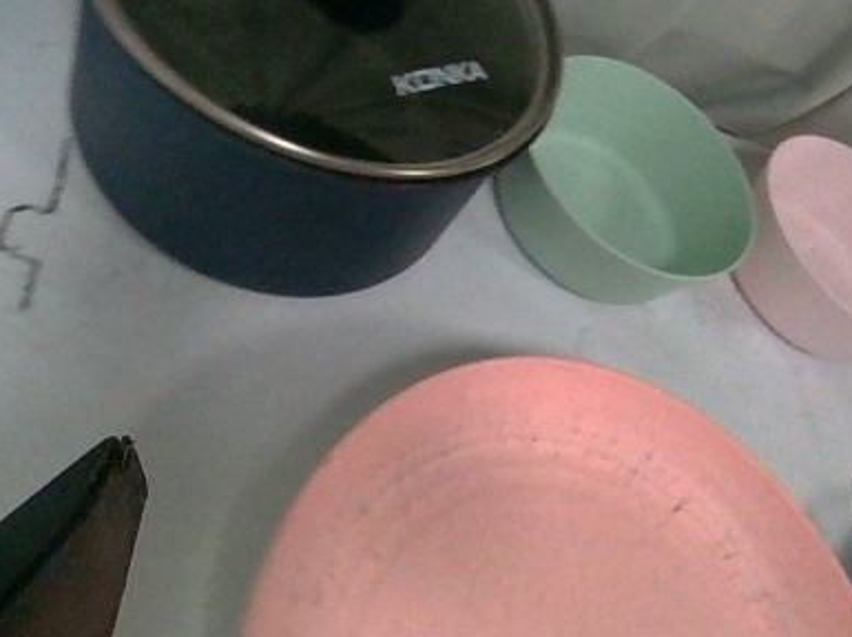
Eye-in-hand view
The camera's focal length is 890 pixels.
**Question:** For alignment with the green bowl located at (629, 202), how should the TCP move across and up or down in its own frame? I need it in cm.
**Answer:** right by 10.0 cm and down by 11.9 cm

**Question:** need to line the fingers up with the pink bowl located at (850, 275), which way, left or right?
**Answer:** right

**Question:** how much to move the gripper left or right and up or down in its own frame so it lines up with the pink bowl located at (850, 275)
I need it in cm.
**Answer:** right by 23.0 cm and down by 17.2 cm

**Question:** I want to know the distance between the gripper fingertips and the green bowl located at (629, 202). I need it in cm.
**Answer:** 34.2 cm

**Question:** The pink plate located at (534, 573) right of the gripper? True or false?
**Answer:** true

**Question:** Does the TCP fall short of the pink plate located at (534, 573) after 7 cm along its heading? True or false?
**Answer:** true

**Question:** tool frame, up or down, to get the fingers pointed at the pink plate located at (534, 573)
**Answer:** down

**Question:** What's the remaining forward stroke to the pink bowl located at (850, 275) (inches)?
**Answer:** 12.8 in

